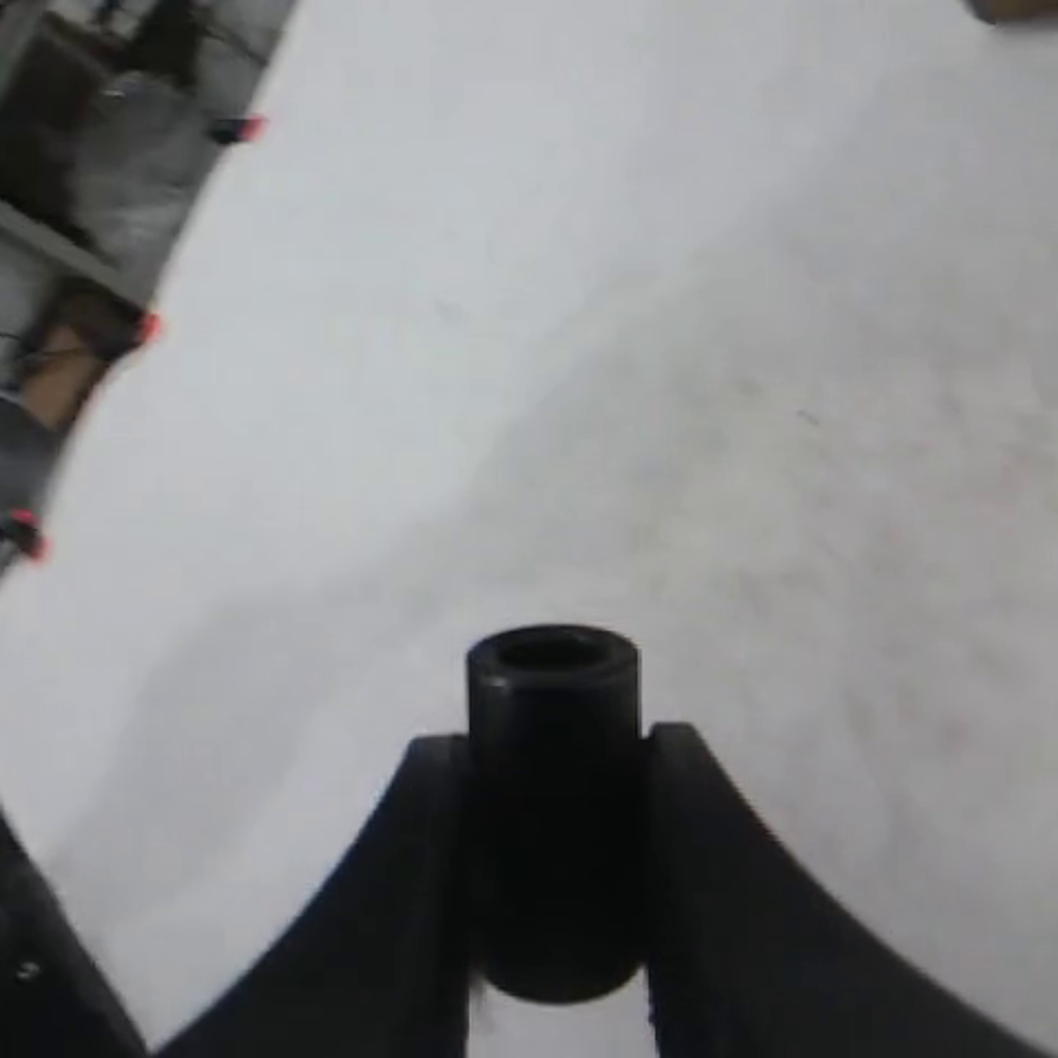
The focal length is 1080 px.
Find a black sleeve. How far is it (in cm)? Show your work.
Position in the image: (554, 685)
Edges: (556, 625), (556, 1003)
Size in the image = 1003 − 625 = 378 px
Actual size ≈ 3.7 cm
Depth = focal length × actual size ÷ size in the image = 1080 × 3.7 ÷ 378 = 10.6 cm
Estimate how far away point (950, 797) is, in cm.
22.8
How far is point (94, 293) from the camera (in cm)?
173.1
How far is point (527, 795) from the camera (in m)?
0.10
